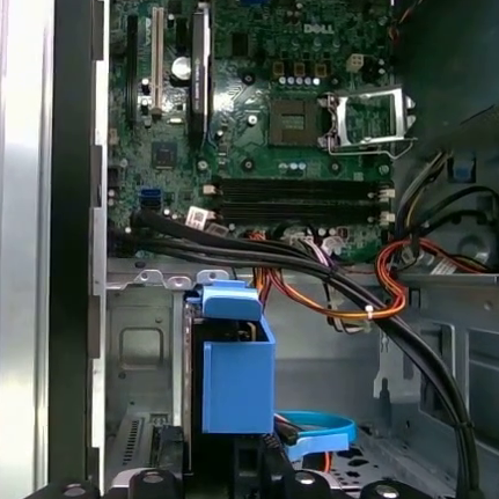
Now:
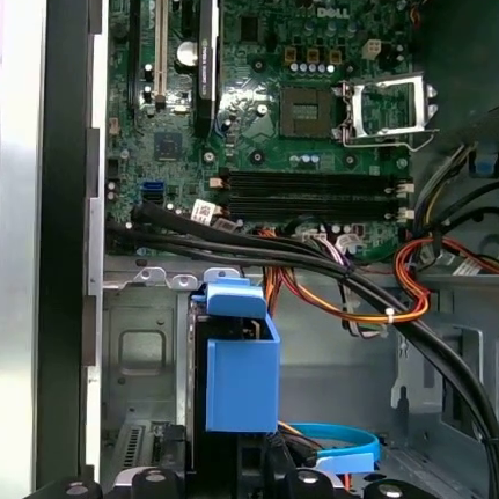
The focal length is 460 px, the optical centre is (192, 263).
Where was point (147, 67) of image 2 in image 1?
[144, 81]
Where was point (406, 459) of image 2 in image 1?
[389, 446]
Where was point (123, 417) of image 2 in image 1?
[124, 410]
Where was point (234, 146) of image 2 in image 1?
[226, 155]
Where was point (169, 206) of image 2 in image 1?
[166, 212]
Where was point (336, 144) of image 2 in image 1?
[322, 152]
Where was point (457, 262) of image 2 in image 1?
[436, 262]
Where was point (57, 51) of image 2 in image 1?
[64, 76]
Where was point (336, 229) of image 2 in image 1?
[322, 232]
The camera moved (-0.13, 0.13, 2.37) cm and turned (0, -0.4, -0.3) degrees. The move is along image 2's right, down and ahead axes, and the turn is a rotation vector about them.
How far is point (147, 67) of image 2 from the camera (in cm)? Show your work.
Match in image 1: (144, 81)
Lens distortion: small
Without the rotation = (144, 81) rotated by (0, 0.4, 0.3) degrees = (148, 81)
Parallax in y = 81 − 67 = 14 px
Pixels from centre = 81 − 263 = -182 px
Depth = (focal length × move down − pixels from centre × move ahead) / parallax = (460 × 0.13 − (-182) × 2.37) / 14 = (59.8 − (-431.34)) / 14 = 491.14 / 14 = 35.1 cm
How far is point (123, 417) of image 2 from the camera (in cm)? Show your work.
Match in image 1: (124, 410)
Lens distortion: small
Without the rotation = (124, 410) rotated by (0, 0.4, 0.3) degrees = (127, 410)
Parallax in y = 410 − 417 = -7 px, too small to triangulate
Depth by eye ≈ 36.9 cm
